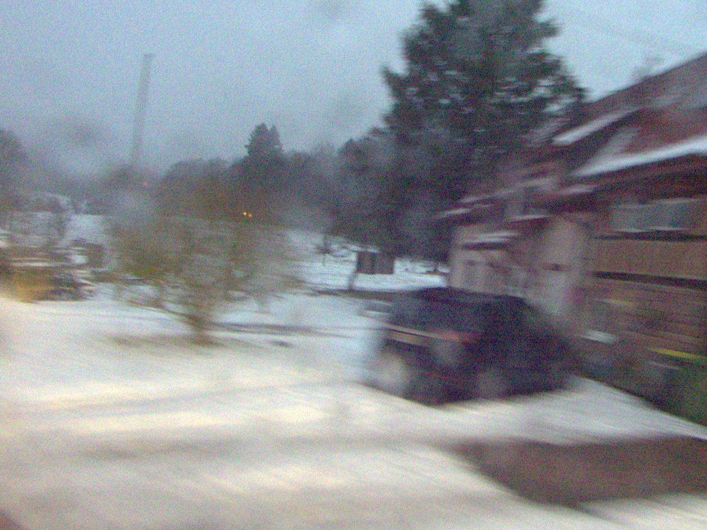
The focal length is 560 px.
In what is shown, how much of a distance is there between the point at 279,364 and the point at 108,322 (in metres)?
5.43

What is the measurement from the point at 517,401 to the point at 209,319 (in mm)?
5488

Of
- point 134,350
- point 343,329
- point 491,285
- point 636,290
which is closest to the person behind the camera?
point 134,350

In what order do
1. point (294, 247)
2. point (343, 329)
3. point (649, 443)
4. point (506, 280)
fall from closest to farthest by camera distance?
point (649, 443) < point (294, 247) < point (343, 329) < point (506, 280)

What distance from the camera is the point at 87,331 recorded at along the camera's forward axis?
10.9m

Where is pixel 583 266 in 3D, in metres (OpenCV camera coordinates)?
(5.89, 0.03, 13.72)

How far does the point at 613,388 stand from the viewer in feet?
35.3

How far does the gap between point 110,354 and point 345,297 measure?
62.1ft

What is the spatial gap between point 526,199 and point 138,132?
13.0m

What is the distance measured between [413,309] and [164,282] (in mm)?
4382

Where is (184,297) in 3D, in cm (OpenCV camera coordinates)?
(-297, 57, 1037)

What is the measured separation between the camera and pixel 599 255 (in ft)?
43.2

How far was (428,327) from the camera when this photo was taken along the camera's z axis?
795 cm

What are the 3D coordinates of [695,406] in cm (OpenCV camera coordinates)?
(567, 224, 848)

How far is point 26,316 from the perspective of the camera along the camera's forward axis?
12396 millimetres

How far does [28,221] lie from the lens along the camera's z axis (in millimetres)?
15108

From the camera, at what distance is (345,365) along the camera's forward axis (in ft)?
32.5

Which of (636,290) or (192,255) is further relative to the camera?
(636,290)

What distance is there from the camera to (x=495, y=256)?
19.1 meters

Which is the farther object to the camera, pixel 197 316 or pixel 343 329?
pixel 343 329

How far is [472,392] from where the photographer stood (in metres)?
7.78

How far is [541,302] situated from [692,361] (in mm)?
6716

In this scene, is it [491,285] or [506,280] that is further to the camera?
[491,285]
